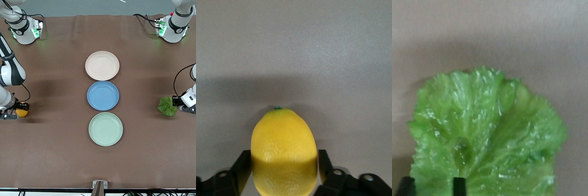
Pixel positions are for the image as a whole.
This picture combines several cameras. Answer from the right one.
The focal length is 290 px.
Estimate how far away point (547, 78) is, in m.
0.20
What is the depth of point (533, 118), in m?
0.18
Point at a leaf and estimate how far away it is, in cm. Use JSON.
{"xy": [486, 144], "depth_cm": 18.2}
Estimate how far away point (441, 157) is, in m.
0.17
